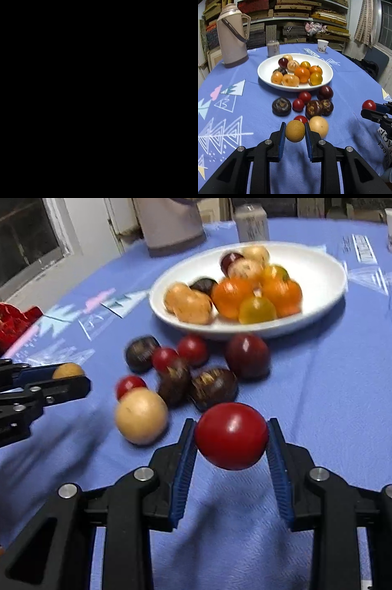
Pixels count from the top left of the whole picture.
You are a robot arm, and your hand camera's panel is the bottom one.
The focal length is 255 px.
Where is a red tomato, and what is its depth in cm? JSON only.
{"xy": [231, 442], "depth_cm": 10.0}
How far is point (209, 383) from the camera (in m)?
0.205
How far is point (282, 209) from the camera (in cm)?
127.3
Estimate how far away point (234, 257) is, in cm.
34.8
